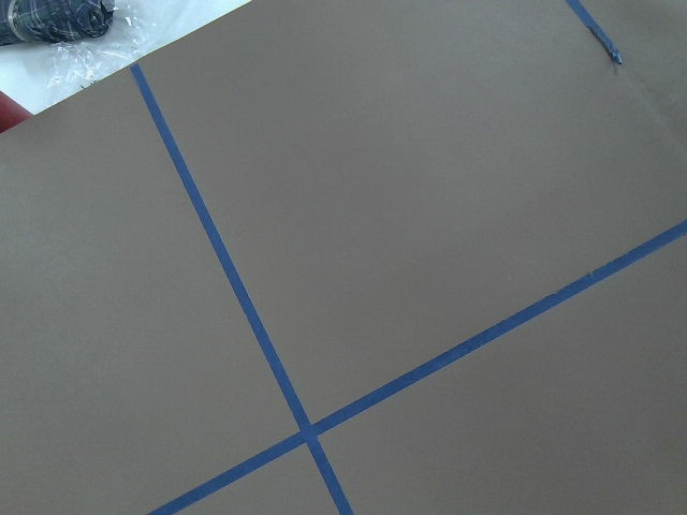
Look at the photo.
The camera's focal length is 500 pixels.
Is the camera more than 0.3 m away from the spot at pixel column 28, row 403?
Yep

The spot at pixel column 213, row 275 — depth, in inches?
17.6 in

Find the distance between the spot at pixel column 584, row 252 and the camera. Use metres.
0.420 m

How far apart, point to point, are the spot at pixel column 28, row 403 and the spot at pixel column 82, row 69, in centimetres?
37.8 cm

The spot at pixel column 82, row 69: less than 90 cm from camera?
Yep

